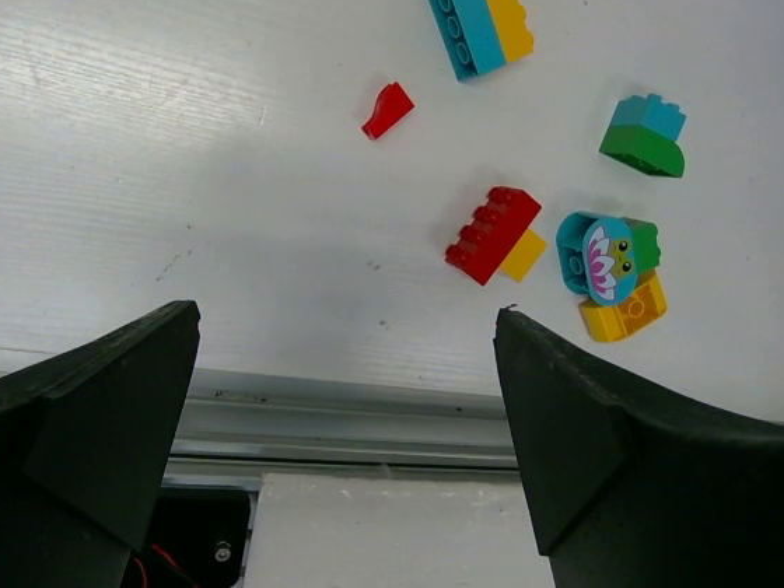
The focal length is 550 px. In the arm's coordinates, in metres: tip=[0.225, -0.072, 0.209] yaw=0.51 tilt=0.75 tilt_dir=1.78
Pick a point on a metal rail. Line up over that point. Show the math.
Metal rail: pixel (338, 413)
Spot straight below the gripper: (271, 230)
Gap right in the picture ~ 0.045 m
Gap up in the picture ~ -0.133 m
Picture right, in the arm's axes = (cos(yaw), sin(yaw)) = (cos(0.51), sin(0.51)) = (0.873, 0.488)
Picture up, in the arm's axes = (-sin(yaw), cos(yaw)) = (-0.488, 0.873)
Move = gap right * picture right + gap up * picture up = 0.045 * (0.873, 0.488) + (-0.133) * (-0.488, 0.873) = (0.104, -0.094) m
New position = tip + move = (0.225, -0.072) + (0.104, -0.094) = (0.329, -0.166) m
Distance to move = sqrt(0.104**2 + (-0.094)**2) = 0.140 m
Already lined up (within 0.02 m)? 0.140 >= 0.02, so no
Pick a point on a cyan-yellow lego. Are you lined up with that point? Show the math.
Cyan-yellow lego: pixel (479, 10)
Spot straight below the gripper: (271, 230)
Gap right in the picture ~ 0.117 m
Gap up in the picture ~ 0.128 m
Picture right, in the arm's axes = (cos(yaw), sin(yaw)) = (cos(0.51), sin(0.51)) = (0.873, 0.488)
Picture up, in the arm's axes = (-sin(yaw), cos(yaw)) = (-0.488, 0.873)
Move = gap right * picture right + gap up * picture up = 0.117 * (0.873, 0.488) + 0.128 * (-0.488, 0.873) = (0.040, 0.169) m
New position = tip + move = (0.225, -0.072) + (0.040, 0.169) = (0.265, 0.097) m
Distance to move = sqrt(0.040**2 + 0.169**2) = 0.174 m
Lined up (within 0.02 m)? 0.174 >= 0.02, so no
